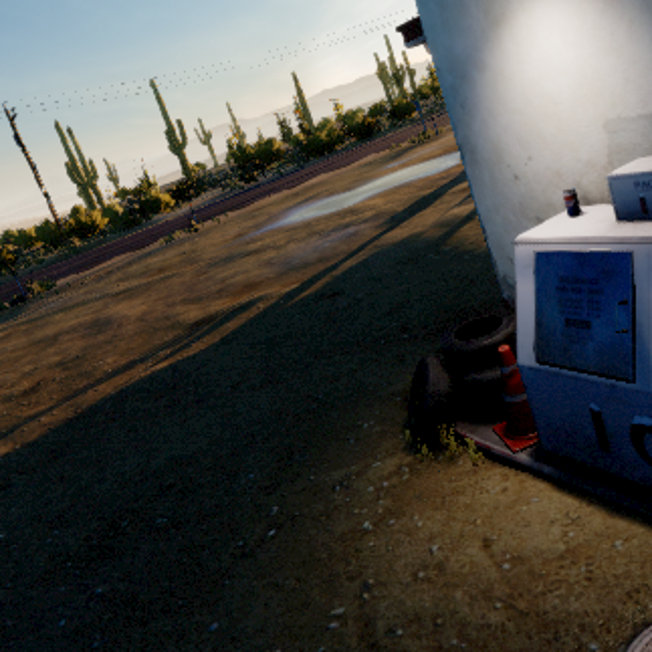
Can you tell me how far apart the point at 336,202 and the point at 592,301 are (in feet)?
58.6

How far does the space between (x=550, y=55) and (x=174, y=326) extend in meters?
10.3

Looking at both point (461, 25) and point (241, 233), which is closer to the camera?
point (461, 25)

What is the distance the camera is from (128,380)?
35.3ft

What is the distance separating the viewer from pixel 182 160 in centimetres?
6124

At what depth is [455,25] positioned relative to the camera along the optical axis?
14.9 feet

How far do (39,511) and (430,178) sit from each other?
574 inches

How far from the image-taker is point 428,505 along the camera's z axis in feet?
15.4

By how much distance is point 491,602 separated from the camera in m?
3.68

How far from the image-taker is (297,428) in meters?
6.79

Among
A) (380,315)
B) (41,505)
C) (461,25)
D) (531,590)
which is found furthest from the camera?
(380,315)

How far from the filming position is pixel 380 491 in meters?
5.10

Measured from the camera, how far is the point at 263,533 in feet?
17.6

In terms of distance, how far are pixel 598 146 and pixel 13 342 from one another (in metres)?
16.7

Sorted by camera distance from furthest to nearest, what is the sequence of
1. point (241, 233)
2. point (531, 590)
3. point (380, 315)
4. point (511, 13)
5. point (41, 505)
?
point (241, 233) → point (380, 315) → point (41, 505) → point (511, 13) → point (531, 590)

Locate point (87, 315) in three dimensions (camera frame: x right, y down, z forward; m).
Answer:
(-5.99, -0.35, 17.35)

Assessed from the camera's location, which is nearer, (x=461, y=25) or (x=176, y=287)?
(x=461, y=25)

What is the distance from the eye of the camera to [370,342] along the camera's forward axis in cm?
836

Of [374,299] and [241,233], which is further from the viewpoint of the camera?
[241,233]

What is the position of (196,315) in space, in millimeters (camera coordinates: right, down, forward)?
(-2496, -261, 13192)

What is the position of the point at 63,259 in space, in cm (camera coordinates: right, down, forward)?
(-1347, -365, 3519)

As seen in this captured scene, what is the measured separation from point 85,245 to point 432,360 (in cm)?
3431

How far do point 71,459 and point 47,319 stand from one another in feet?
37.3
